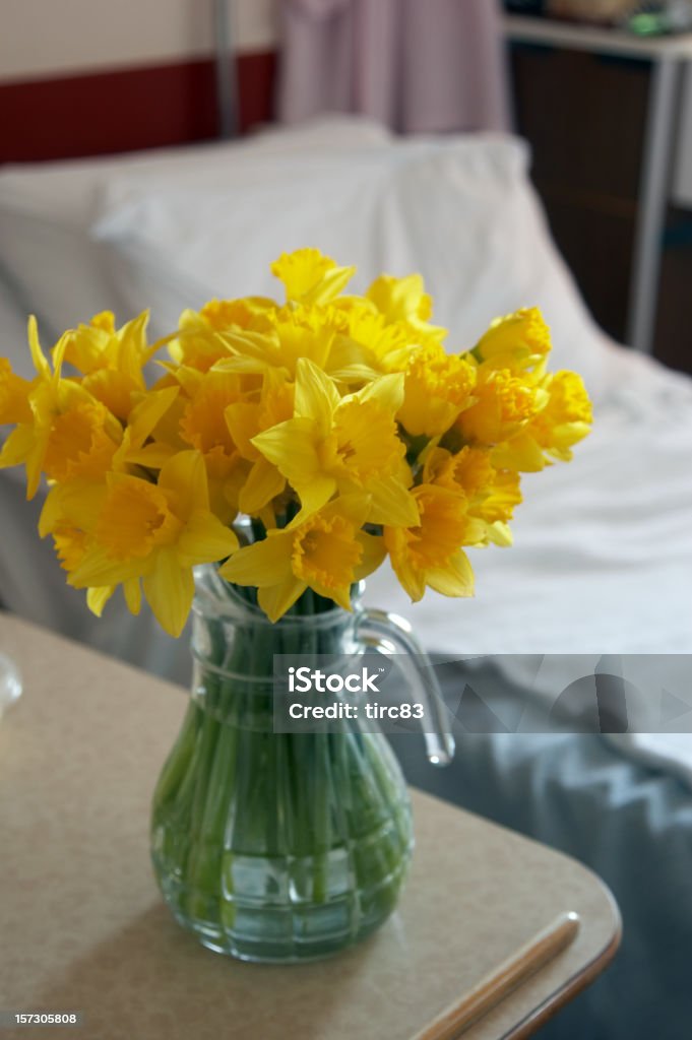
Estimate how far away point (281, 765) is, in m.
0.75
